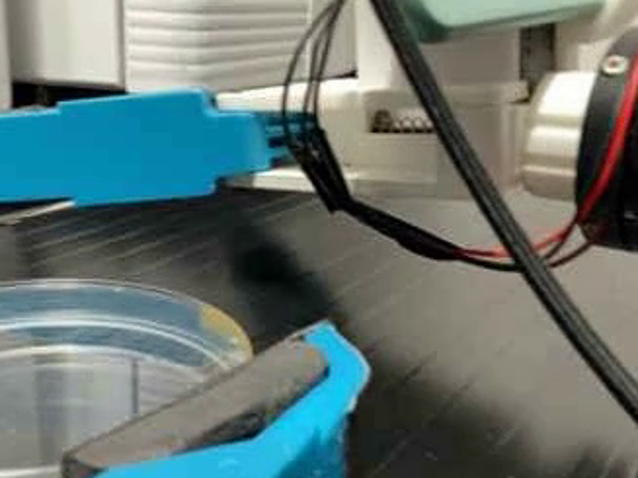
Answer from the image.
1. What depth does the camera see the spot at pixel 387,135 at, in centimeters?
26.0
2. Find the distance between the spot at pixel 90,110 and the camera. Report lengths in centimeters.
26.9
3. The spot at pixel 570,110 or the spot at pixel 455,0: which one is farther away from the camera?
spot at pixel 570,110
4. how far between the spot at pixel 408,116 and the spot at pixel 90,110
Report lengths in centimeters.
9.7
